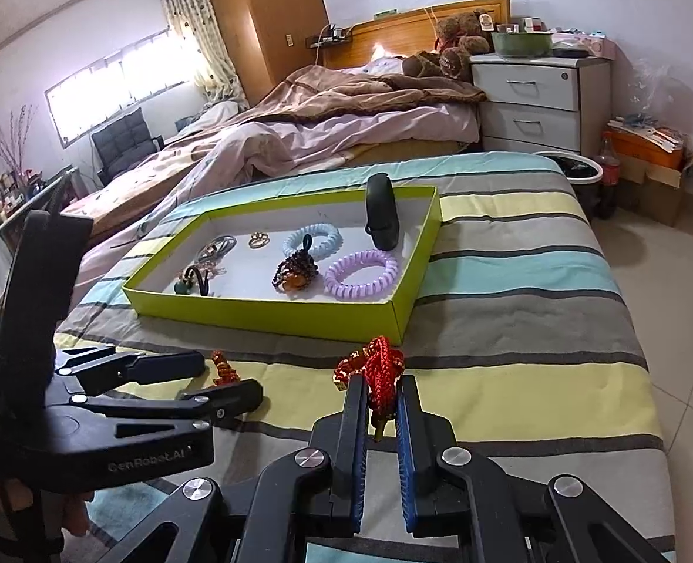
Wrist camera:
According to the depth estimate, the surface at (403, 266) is 10.5 inches from the camera.
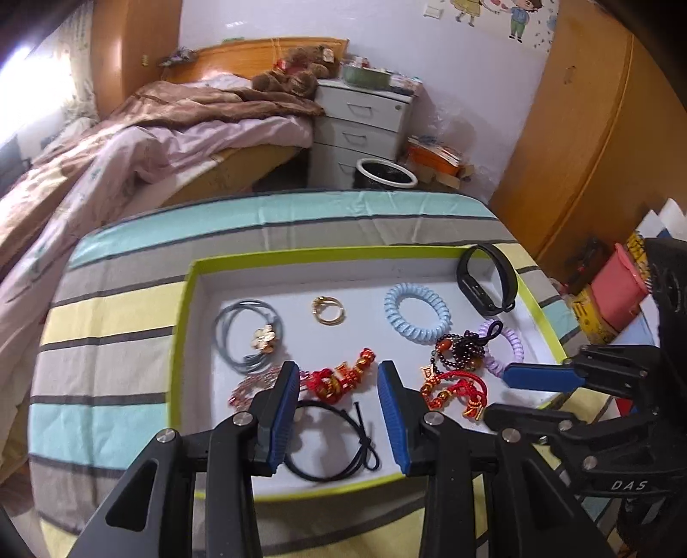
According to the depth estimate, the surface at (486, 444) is 2.6 inches from the camera.
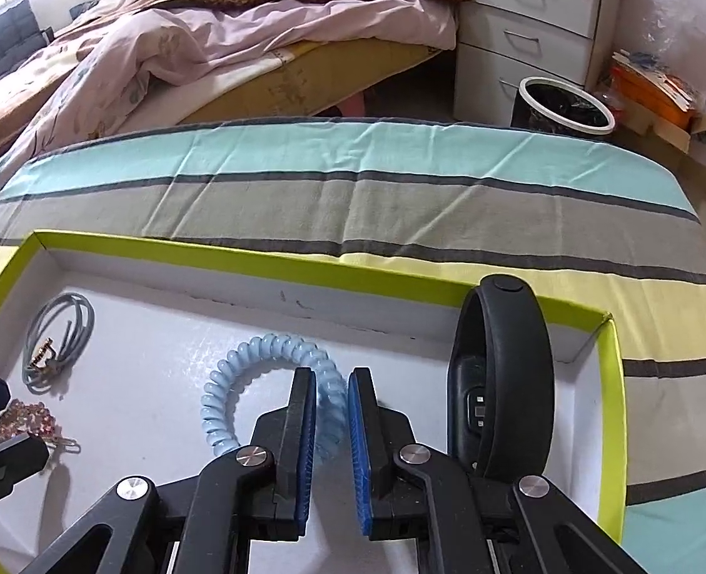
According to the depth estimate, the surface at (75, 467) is 4.6 inches from the camera.
